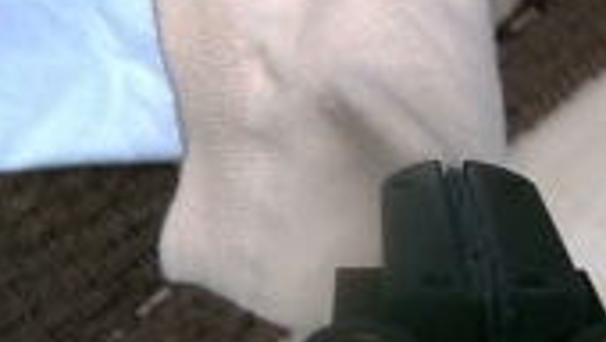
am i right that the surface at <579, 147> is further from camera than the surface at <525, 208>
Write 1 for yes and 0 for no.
1
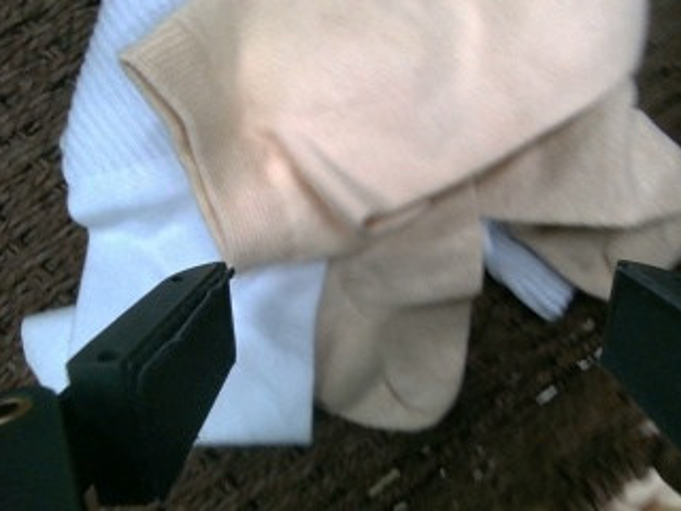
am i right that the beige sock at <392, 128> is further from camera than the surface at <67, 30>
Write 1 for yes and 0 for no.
0
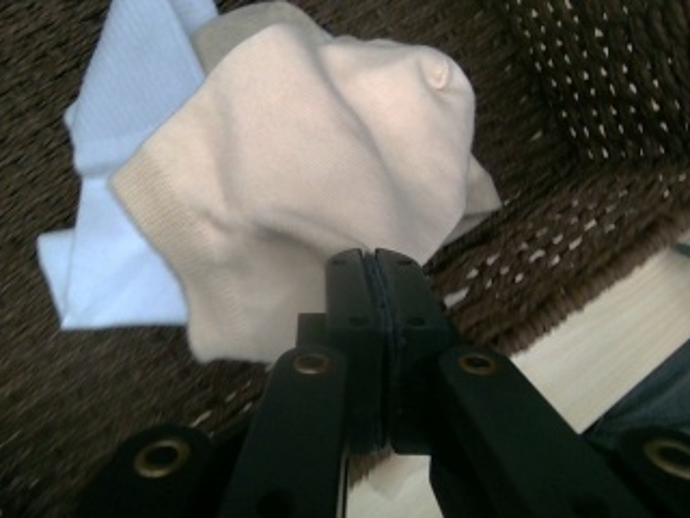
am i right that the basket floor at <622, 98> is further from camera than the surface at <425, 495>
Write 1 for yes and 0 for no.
0
